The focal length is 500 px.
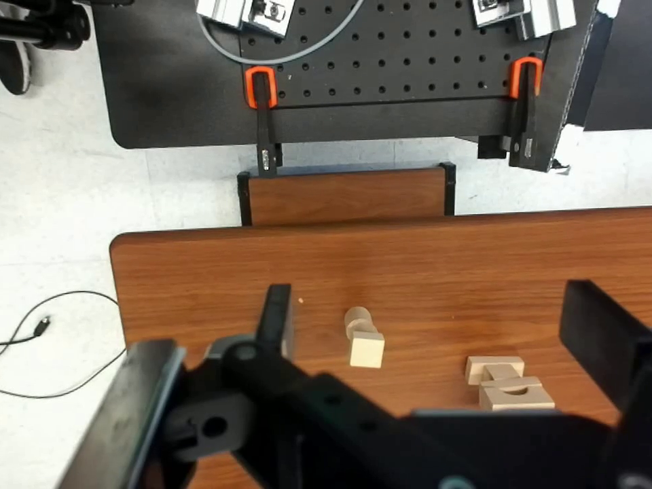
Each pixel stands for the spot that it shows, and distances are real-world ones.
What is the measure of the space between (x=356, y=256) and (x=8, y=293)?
1110 mm

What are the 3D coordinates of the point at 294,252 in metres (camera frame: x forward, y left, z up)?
(0.522, 0.033, -0.008)

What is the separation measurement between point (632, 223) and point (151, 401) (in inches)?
22.01

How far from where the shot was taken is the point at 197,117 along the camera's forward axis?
0.512 m

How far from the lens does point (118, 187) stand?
120.6cm

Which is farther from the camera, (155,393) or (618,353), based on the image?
(618,353)

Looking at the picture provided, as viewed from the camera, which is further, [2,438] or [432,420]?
[2,438]

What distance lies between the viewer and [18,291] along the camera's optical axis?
1.267m

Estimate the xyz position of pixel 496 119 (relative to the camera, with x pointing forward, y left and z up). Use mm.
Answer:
(522, -180, 132)

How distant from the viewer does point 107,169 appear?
119.2 cm

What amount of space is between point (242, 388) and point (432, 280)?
0.448 metres

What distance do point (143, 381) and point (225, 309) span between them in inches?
17.46

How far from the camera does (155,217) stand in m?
1.230

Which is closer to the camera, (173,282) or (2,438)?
(173,282)

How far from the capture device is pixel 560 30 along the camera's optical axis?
0.480m

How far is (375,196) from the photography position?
77.3 cm

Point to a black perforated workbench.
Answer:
(386,115)

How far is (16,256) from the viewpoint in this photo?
48.93 inches
